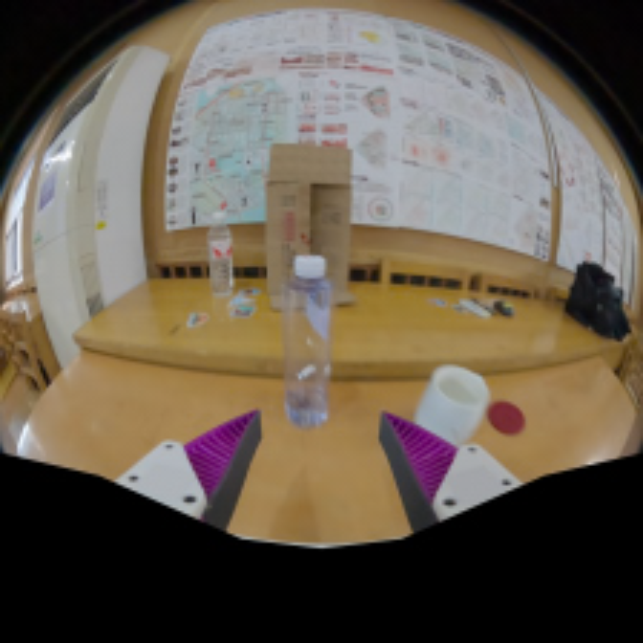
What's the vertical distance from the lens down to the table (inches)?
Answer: Approximately 11.5 in.
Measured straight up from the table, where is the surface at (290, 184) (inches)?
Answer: Approximately 13.2 in.
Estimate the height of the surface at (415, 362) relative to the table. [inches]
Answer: Approximately 1.6 in.
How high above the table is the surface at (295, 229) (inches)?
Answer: Approximately 8.7 in.
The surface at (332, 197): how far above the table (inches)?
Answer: Approximately 12.1 in.
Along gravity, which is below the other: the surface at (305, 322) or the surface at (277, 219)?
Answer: The surface at (305, 322).
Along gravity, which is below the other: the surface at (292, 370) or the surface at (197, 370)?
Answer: The surface at (197, 370).
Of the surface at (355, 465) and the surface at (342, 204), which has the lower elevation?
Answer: The surface at (355, 465).
